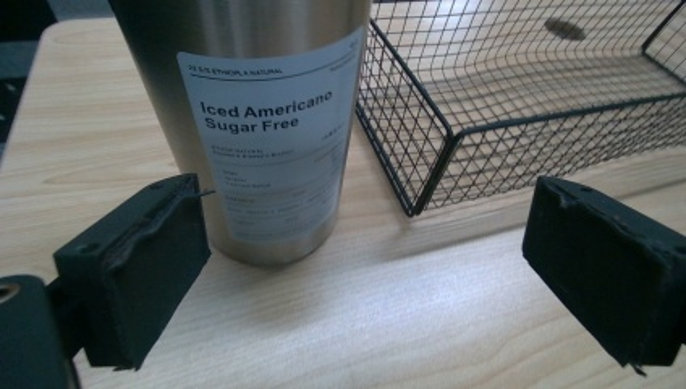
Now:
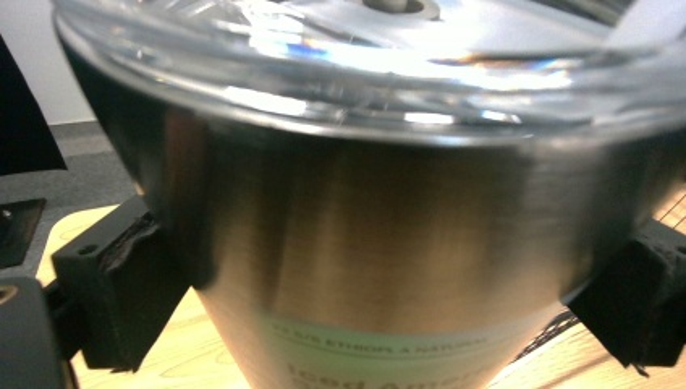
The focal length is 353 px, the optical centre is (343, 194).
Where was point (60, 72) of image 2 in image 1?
out of view
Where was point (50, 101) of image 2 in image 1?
out of view
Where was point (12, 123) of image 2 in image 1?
out of view
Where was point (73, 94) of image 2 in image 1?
out of view
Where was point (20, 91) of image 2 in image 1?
out of view
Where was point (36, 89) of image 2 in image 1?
out of view
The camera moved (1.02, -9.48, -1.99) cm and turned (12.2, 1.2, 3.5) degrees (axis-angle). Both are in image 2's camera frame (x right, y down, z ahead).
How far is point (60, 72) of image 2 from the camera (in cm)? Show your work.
Match in image 1: out of view, so can't triangulate
Estimated depth ≈ 136.6 cm
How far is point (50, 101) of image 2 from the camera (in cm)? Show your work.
Match in image 1: out of view, so can't triangulate
Estimated depth ≈ 141.5 cm
